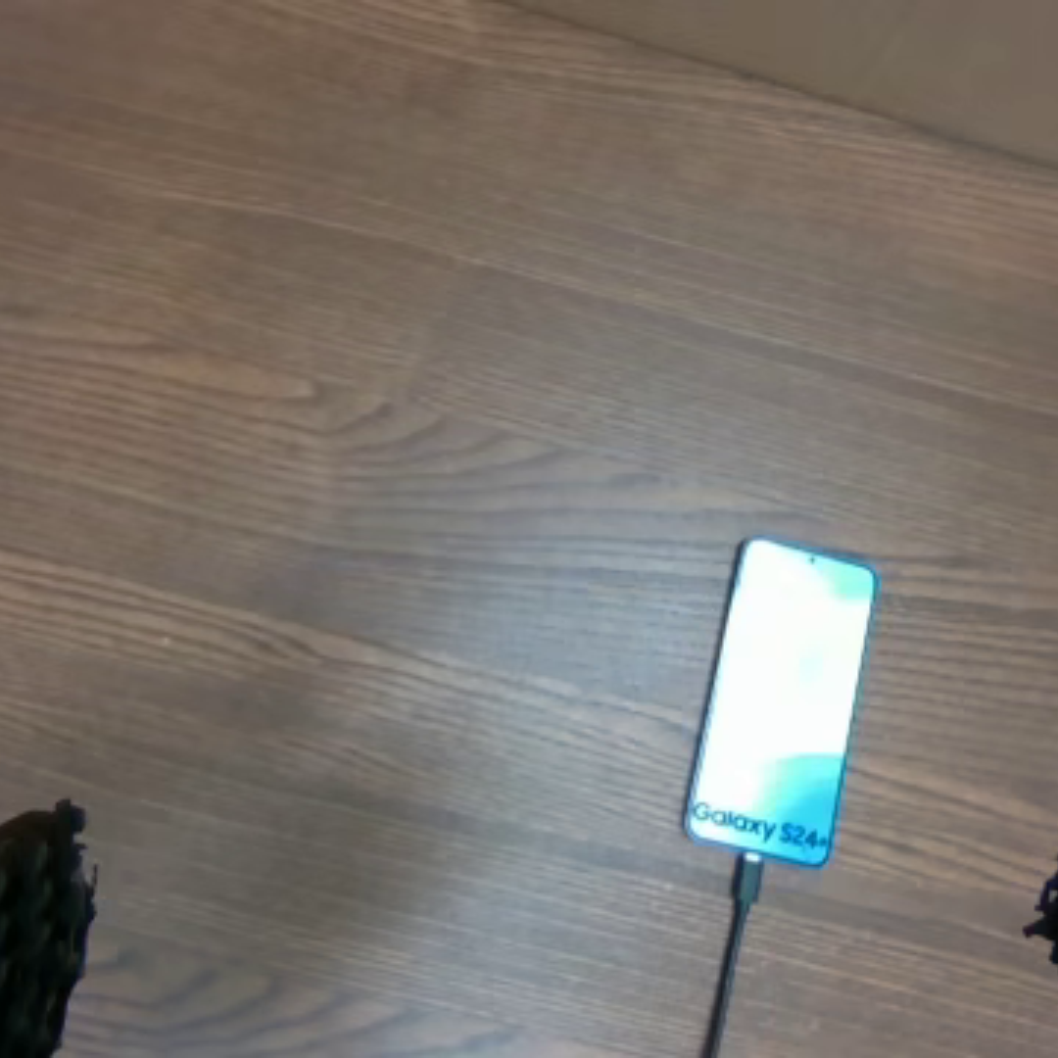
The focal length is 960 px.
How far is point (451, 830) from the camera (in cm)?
46.3
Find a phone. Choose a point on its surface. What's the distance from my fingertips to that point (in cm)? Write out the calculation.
Where the fingertips would meet: at (534, 868), depth ≈ 9.5 cm
Phone: at (806, 592), depth ≈ 50.1 cm
Forward = object depth − fingertip depth = 50.1 − 9.5 = 40.6 cm
Right of the fingertips ≈ 13.8 cm
Down from the fingertips ≈ -0.2 cm
Distance = √(forward² + right² + down²) = √(40.6² + 13.8² + (-0.2)²) = 42.9 cm
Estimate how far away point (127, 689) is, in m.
0.457
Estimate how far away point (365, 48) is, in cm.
54.0
